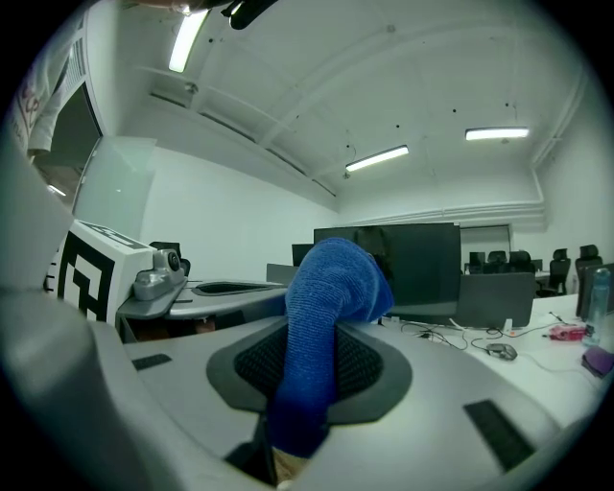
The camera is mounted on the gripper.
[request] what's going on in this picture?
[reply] it's a fisheye view of a white office where a gripper is holding up a blue piece of fabric, with monitors, desks and chairs behind it.
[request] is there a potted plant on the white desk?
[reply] no, there isn't one
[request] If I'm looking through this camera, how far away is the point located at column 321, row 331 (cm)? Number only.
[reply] 9
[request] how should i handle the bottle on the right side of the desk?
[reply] grip it gently around its middle and keep it upright in case there's liquid inside.
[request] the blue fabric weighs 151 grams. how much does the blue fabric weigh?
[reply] 151 grams
